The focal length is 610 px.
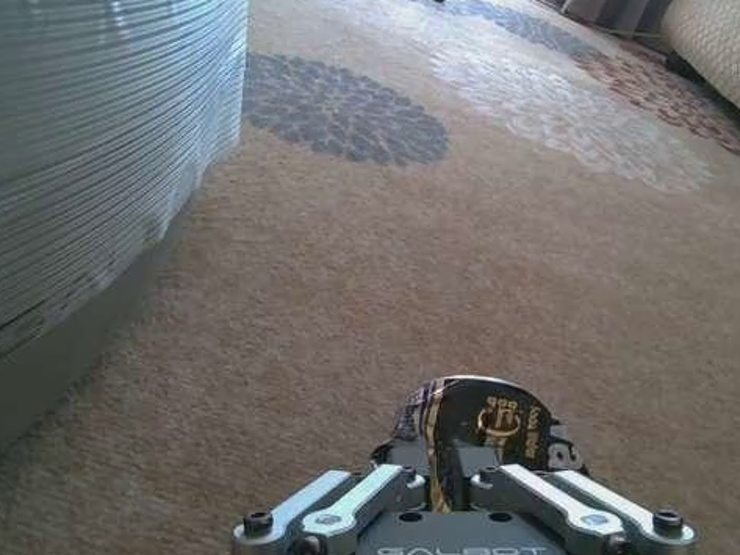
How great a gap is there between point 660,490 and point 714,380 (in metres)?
0.144

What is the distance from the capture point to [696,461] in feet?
1.081

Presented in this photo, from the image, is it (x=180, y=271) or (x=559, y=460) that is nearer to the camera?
(x=559, y=460)

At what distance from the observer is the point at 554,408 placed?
333 millimetres

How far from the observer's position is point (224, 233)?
0.383 metres

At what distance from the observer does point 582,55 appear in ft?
4.464

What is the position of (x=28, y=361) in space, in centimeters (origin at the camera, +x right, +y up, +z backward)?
(-10.5, -2.6, -19.3)

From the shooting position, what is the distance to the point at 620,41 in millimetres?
1768

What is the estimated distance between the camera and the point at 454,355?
34.8 cm

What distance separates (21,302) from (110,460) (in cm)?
8.5

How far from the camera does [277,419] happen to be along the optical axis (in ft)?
0.893

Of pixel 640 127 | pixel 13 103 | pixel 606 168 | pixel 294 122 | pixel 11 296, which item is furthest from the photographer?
pixel 640 127

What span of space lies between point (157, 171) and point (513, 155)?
0.507 m

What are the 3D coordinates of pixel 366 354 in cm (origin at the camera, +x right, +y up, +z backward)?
(-0.1, -4.1, -32.6)

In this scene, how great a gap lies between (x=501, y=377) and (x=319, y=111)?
14.06 inches

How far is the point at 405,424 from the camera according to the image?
0.772ft

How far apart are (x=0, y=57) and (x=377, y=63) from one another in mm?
702

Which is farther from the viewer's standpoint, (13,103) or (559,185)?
(559,185)

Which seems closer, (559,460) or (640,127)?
(559,460)

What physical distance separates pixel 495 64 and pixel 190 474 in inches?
36.06

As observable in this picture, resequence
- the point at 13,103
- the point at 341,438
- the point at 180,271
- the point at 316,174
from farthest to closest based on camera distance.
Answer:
the point at 316,174, the point at 180,271, the point at 341,438, the point at 13,103

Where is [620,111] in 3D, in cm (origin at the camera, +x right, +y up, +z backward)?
(42.2, 27.9, -102.1)

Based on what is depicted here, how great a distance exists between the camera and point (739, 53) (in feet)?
3.894
